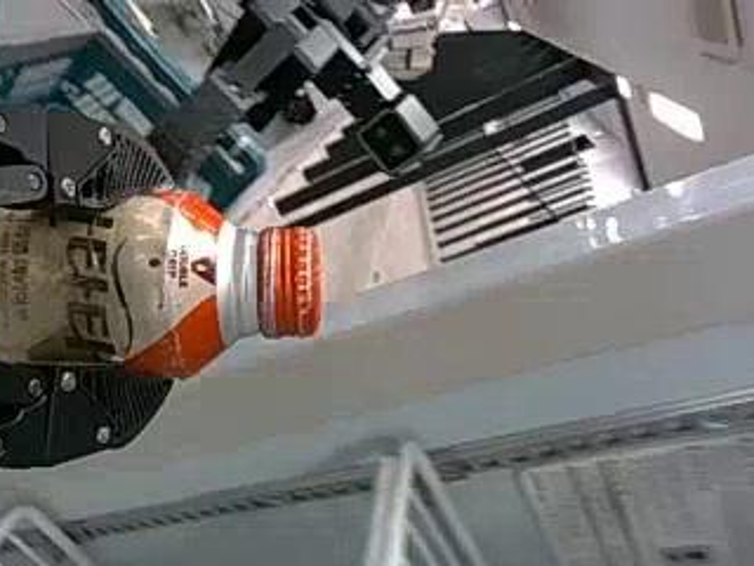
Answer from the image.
Query: In 'from the camera, the bottle near 137,284 is on the ___ of the orange cap near 290,265', which option is incorrect, right or left?
Result: right
Query: Suppose a caption reads 'the orange cap near 290,265 appears on the right side of the bottle near 137,284'. Is the caption correct?
Result: yes
